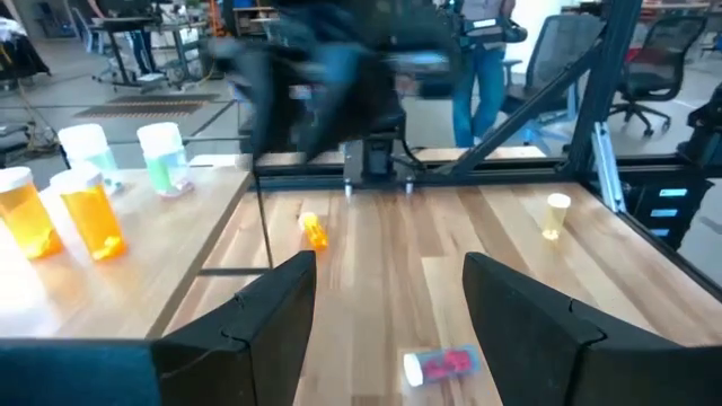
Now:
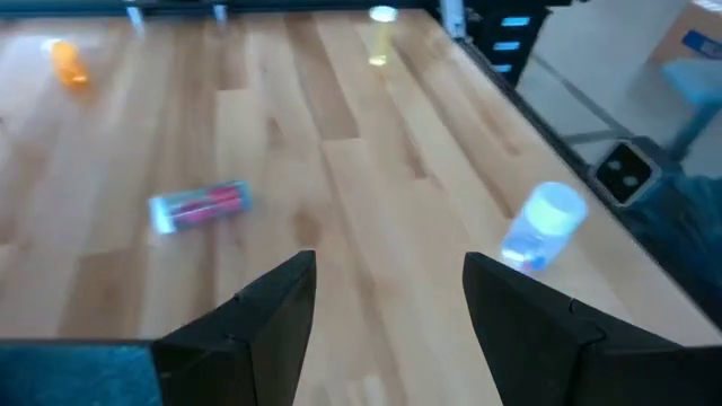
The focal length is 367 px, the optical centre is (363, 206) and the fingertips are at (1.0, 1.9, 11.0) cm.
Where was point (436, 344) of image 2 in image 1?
out of view
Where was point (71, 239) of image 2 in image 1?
[343, 379]
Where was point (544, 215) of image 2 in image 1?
out of view
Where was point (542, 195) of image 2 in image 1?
out of view
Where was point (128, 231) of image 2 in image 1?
[382, 380]
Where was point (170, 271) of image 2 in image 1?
out of view
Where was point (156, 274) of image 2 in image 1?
out of view
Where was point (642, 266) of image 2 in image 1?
out of view
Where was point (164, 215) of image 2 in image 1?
[417, 372]
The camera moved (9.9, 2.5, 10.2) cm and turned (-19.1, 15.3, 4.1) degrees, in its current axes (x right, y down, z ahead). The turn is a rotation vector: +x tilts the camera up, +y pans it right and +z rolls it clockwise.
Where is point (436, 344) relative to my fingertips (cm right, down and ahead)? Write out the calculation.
Same point in image 1: out of view, so can't triangulate
Estimated depth ~ 22.5 cm
Right of the camera = (x - centre x) * depth / focal length = (436 - 363) * 22.5 / 367 = 4.5 cm
Down from the camera = (y - centre y) * depth / focal length = (344 - 206) * 22.5 / 367 = 8.5 cm
Offset = (right, down, depth) - fingertips = (4.5, 8.5, 22.5) - (1.0, 1.9, 11.0) = (3.5, 6.6, 11.5) cm
Between the fingers? no
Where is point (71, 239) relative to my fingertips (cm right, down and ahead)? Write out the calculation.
Same point in image 1: (343, 379)
Lens distortion: small
Without the rotation = (343, 379) rotated by (19.1, -15.3, -4.1) degrees = (255, 254)
Disparity in x = 255 - 71 = 184 px
Pixels from centre = 255 - 363 = -108 px
Depth = (focal length * move right - pixels from centre * move ahead) / disparity = (367 * 9.9 - (-108) * 10.2) / 184 = (3633.3 - (-1101.6)) / 184 = 4734.9 / 184 = 25.7 cm
Right of the camera ~ -20.7 cm
Down from the camera ~ 2.4 cm
Offset = (right, down, depth) - fingertips = (-20.7, 2.4, 25.7) - (1.0, 1.9, 11.0) = (-21.7, 0.5, 14.7) cm
Between the fingers? no
